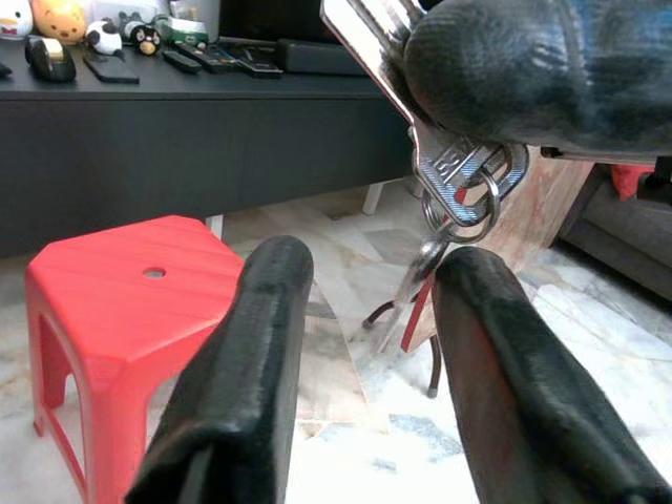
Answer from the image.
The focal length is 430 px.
Input: What distance is the keys @ 455,174 from the camera at?
Output: About 9.7 cm.
Input: How much more depth does the spot at 450,359 have than the spot at 611,75?
Output: About 2.1 cm.
Input: Camera-to-spot at 93,319 range?
Output: About 52.2 cm.
Input: depth check: the spot at 446,60 vs the spot at 326,309, which is farther
Output: The spot at 326,309.
Input: Depth reading at the spot at 126,334?
Output: About 51.5 cm.
Input: What distance is the spot at 380,69 from the camera at?
Output: About 8.8 cm.
